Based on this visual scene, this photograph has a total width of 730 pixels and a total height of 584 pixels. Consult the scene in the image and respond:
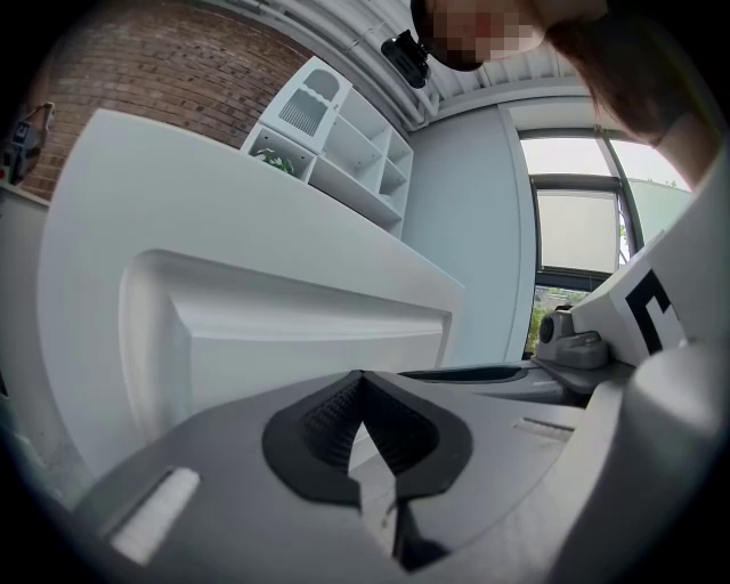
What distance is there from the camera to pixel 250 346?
3.24 inches

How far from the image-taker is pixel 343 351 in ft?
0.381

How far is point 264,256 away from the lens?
3.21 inches

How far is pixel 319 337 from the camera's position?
0.351 feet

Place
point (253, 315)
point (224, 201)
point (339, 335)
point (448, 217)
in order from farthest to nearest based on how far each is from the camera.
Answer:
point (448, 217), point (339, 335), point (253, 315), point (224, 201)

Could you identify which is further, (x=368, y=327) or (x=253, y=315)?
(x=368, y=327)

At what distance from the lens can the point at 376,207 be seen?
3.453ft

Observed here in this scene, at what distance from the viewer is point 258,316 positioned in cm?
8.8

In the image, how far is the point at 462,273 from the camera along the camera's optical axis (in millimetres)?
1084

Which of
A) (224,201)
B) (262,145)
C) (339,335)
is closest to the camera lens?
(224,201)

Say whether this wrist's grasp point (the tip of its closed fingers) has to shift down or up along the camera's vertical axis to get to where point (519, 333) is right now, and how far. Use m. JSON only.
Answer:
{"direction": "down", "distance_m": 0.209}

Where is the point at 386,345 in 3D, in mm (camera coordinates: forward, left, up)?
(137, -17, -46)

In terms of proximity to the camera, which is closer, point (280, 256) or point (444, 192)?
point (280, 256)

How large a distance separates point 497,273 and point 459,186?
0.775 metres

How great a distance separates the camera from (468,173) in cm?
112.9

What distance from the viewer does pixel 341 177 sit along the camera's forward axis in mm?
798

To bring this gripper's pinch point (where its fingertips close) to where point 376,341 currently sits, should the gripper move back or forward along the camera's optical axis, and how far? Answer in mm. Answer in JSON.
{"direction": "forward", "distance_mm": 22}

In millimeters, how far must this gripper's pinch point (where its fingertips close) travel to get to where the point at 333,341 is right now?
34

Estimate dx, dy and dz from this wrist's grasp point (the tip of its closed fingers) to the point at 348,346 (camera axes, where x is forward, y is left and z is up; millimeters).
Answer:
(8, 20, 13)

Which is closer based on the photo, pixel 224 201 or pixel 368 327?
pixel 224 201

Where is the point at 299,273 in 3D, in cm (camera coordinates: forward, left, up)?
(9.6, 3.8, 0.9)

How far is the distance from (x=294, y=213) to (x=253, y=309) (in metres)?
0.059

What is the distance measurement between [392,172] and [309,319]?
1.312 m

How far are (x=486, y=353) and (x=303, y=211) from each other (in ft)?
3.955

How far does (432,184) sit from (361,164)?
69.7 centimetres

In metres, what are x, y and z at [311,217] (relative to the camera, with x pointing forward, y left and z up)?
(0.095, 0.031, 0.042)

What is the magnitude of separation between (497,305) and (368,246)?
114.2 centimetres
